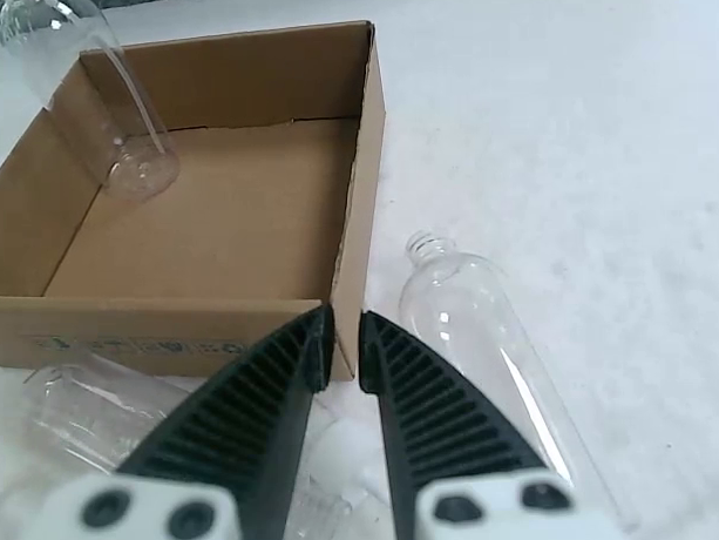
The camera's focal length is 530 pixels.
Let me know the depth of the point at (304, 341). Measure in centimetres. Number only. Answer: 12.9
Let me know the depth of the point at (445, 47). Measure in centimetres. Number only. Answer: 37.1
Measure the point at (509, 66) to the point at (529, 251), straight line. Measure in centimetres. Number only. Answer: 15.8
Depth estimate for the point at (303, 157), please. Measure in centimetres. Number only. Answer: 30.9
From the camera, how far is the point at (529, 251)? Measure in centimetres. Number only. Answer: 25.3
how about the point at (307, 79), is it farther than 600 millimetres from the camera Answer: No.
